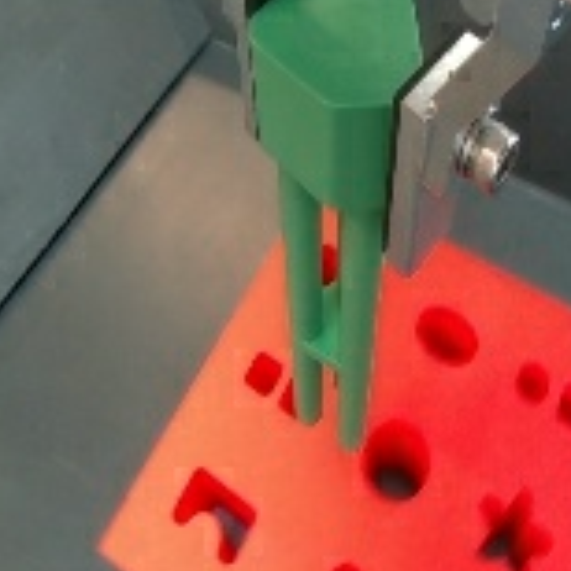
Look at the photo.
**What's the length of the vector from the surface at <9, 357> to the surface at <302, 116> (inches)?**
Approximately 15 in

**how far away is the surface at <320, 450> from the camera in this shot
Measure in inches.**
Approximately 13 in

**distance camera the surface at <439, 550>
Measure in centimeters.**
Approximately 29 cm

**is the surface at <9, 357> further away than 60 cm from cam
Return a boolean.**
False

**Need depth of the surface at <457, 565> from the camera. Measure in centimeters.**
Approximately 29 cm

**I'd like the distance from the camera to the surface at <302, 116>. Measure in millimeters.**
Approximately 122 mm

